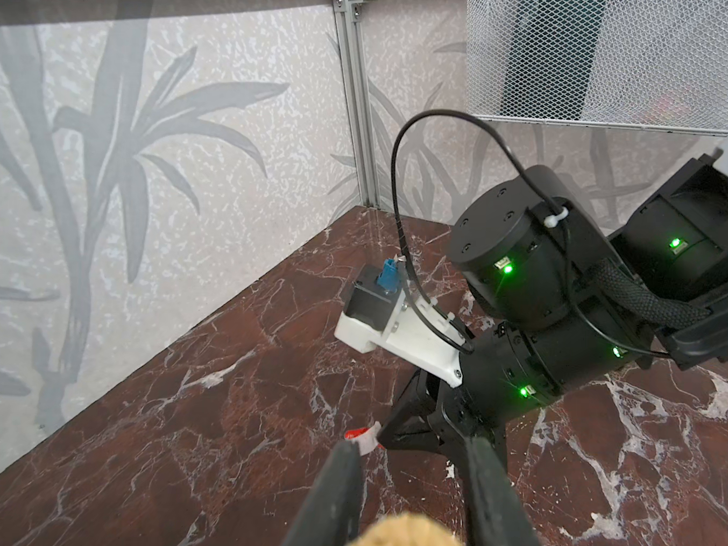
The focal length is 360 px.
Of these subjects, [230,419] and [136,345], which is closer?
[230,419]

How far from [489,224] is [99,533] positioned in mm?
407

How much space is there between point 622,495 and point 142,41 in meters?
0.661

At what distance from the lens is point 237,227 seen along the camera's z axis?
0.606m

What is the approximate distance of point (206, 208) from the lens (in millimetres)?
560

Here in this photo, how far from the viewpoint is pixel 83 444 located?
0.430m

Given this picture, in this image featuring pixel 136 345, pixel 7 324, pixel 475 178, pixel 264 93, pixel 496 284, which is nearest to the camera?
pixel 496 284

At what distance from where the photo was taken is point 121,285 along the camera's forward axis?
0.495 meters

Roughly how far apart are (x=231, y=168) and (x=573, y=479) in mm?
569

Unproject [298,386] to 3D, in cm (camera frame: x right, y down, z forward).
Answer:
(-7.1, 12.2, 44.2)

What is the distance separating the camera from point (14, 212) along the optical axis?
404 mm

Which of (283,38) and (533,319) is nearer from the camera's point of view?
(533,319)

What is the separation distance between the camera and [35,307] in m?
0.435

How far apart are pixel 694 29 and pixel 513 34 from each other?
212mm

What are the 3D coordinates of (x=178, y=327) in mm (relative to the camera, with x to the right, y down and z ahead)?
(-255, 71, 558)

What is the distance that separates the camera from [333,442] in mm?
380

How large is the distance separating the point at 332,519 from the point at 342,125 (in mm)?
756

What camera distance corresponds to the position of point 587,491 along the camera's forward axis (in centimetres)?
29.8

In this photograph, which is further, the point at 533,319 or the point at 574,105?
the point at 574,105

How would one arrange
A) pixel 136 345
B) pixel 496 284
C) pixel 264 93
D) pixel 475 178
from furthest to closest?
pixel 475 178 → pixel 264 93 → pixel 136 345 → pixel 496 284

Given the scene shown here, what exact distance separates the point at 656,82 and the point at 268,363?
0.584 meters

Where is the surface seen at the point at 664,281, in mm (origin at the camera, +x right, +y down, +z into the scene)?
(158, 4, 170)

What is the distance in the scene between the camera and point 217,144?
552 mm
